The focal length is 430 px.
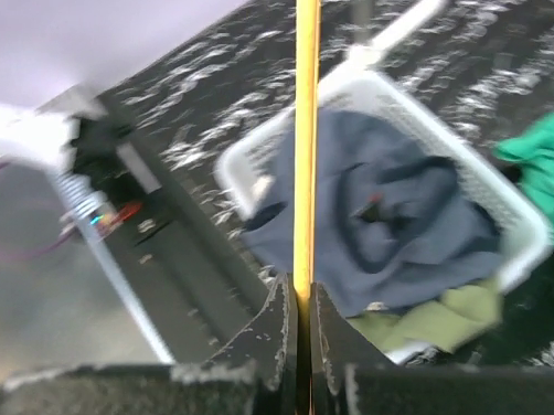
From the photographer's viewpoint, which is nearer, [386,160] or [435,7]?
[386,160]

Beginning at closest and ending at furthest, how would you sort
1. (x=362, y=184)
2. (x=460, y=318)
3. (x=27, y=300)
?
(x=460, y=318) → (x=362, y=184) → (x=27, y=300)

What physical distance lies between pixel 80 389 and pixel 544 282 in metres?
0.599

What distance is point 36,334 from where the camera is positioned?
631mm

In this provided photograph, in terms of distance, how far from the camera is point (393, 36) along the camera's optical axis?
29.65 inches

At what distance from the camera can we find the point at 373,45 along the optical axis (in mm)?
727

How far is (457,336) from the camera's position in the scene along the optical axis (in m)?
0.371

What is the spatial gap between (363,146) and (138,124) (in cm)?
46.4

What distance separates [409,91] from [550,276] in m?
0.362

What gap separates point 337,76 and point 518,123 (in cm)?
29.6

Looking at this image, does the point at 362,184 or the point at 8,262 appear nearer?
the point at 362,184

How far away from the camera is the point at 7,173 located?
80.8cm

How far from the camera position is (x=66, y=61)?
2.805 ft

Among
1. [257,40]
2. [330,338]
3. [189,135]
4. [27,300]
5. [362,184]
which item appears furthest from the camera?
[257,40]

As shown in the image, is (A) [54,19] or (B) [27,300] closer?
(B) [27,300]

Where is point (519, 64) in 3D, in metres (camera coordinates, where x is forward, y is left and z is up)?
(0.689, -0.397, 0.235)

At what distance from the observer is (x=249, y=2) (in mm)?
908

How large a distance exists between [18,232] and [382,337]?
61.6 centimetres

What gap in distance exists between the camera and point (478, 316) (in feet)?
1.247

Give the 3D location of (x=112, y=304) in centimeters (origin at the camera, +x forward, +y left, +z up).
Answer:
(62.8, 23.5, -13.9)

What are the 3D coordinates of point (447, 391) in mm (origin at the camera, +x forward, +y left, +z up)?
(31, -13, -14)

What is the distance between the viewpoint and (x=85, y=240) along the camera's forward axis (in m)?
0.696

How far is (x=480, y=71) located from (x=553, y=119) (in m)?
0.175
